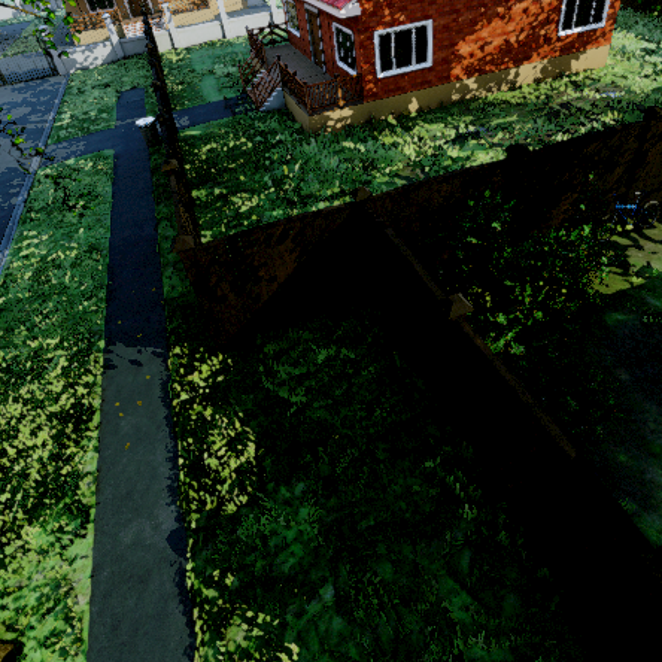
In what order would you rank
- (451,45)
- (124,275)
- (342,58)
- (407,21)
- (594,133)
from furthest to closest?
1. (342,58)
2. (451,45)
3. (407,21)
4. (124,275)
5. (594,133)

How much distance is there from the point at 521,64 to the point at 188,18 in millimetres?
27967

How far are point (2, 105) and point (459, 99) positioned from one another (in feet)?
74.7

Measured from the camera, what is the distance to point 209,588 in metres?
6.41

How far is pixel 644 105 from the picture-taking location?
14.4 meters

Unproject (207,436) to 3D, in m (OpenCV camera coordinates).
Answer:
(-1.98, 1.64, 7.97)

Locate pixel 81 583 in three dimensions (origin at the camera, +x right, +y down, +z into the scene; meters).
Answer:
(-3.25, 3.24, 6.69)

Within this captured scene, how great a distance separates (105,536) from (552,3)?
19285mm

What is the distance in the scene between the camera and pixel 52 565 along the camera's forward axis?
22.7 ft

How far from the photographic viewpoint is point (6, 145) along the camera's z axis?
1920 cm

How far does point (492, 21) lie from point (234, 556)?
16904mm

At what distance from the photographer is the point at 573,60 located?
1664cm

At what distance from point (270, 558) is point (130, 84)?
2427 centimetres

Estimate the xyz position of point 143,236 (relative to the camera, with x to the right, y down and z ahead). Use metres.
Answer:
(-4.97, -2.57, 12.60)

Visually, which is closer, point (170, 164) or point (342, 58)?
point (170, 164)

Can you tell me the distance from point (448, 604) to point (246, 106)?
18.2 m

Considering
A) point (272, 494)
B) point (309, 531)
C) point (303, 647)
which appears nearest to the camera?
point (303, 647)

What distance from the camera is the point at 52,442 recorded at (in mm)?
8353

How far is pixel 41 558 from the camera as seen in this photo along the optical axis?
6.95m

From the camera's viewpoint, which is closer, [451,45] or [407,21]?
[407,21]

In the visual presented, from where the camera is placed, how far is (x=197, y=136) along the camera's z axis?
16.9 m

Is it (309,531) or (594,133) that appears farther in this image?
(594,133)

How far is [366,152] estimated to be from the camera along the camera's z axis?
46.1ft
